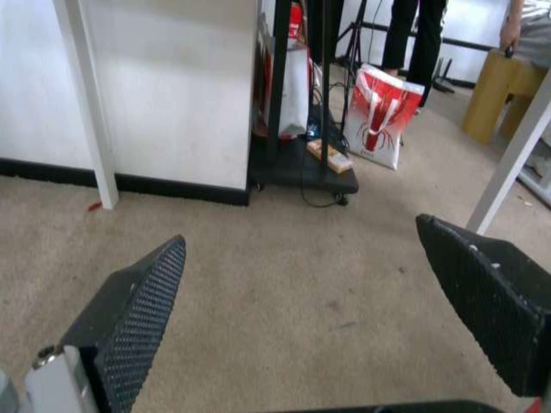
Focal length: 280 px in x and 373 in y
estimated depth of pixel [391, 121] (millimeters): 1223
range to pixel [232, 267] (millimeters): 771
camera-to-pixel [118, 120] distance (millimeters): 818
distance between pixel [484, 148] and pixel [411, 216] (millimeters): 1048
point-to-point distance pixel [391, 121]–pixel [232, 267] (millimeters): 875
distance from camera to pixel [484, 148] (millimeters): 1717
